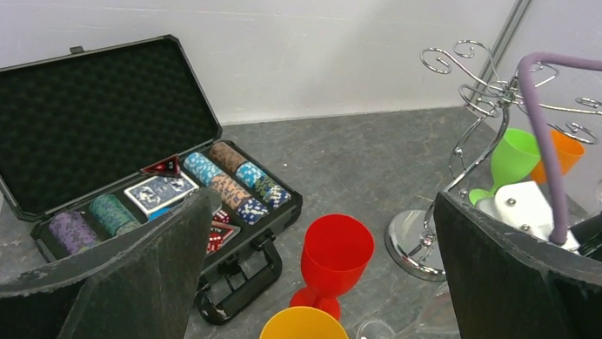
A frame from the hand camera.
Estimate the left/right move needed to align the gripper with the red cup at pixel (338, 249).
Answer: right 1.4 cm
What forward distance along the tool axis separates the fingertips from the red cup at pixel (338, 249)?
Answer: about 13.2 cm
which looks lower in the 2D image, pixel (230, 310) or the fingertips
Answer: pixel (230, 310)
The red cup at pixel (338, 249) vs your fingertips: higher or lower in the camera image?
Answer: lower
